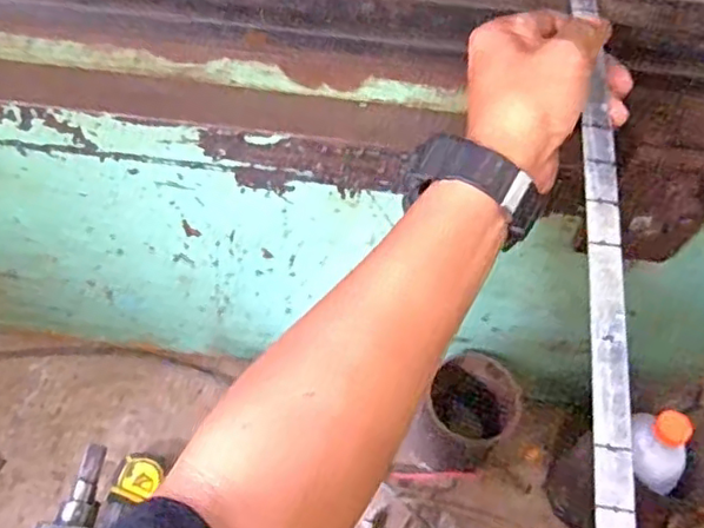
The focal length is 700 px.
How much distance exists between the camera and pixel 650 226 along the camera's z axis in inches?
21.21

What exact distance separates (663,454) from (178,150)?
55.0 cm

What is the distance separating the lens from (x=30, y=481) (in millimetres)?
849

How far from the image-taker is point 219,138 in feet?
1.725

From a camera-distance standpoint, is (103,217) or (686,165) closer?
(686,165)

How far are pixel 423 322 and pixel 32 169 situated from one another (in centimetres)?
39.7

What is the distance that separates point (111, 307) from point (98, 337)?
13.5 cm

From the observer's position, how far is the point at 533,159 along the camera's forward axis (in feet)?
1.261

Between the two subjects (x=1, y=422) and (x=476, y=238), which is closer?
(x=476, y=238)

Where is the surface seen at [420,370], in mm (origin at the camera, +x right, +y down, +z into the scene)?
(34, 54, 369)

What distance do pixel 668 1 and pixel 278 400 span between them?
35.7cm

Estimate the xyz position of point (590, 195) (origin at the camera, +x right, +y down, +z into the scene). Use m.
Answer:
(0.125, -0.037, 0.381)

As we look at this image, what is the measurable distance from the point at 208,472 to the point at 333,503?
0.064 meters

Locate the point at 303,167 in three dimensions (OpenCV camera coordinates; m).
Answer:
(-0.040, -0.076, 0.547)

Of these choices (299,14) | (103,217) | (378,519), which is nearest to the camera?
(299,14)

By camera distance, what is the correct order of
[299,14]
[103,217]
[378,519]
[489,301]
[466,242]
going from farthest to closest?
[378,519] → [489,301] → [103,217] → [299,14] → [466,242]

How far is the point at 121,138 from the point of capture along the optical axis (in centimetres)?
53.5

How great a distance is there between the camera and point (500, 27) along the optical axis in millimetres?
413

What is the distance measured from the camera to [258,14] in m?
0.484

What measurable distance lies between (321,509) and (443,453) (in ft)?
1.903

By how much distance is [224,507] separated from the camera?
31.2cm

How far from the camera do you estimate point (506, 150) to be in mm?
376

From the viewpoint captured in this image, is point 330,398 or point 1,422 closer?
point 330,398
